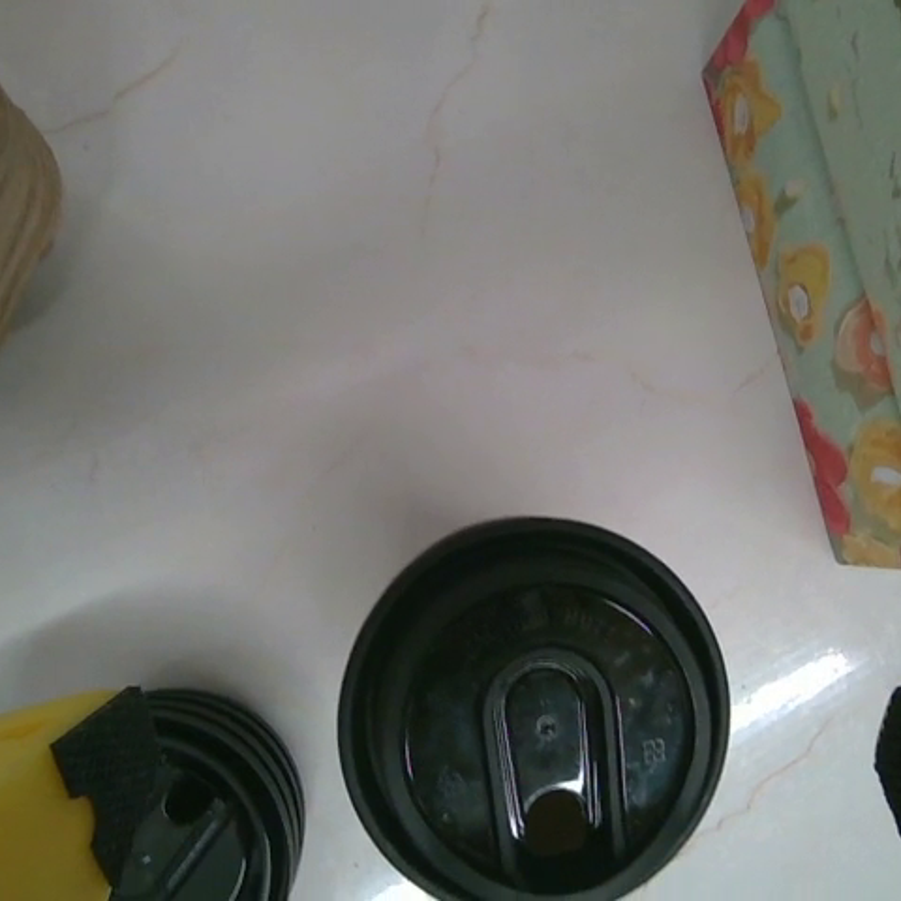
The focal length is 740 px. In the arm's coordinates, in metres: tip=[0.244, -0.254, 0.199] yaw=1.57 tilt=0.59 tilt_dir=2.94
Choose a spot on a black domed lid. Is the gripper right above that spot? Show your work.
Black domed lid: pixel (534, 733)
Where the gripper would land: (473, 654)
Offset right in the image ~ 0.013 m
Offset up in the image ~ -0.016 m
Image right, in the arm's axes = (cos(yaw), sin(yaw)) = (cos(1.57), sin(1.57)) = (0.001, 1.000)
Image up, in the arm's axes = (-sin(yaw), cos(yaw)) = (-1.000, 0.001)
Move = offset right * image right + offset up * image up = 0.013 * (0.001, 1.000) + (-0.016) * (-1.000, 0.001) = (0.016, 0.013) m
Target = tip + move = (0.244, -0.254) + (0.016, 0.013) = (0.260, -0.241) m
Length of the move = sqrt(0.016**2 + 0.013**2) = 0.021 m
Lined up (within 0.02 m)? 0.021 >= 0.02, so no
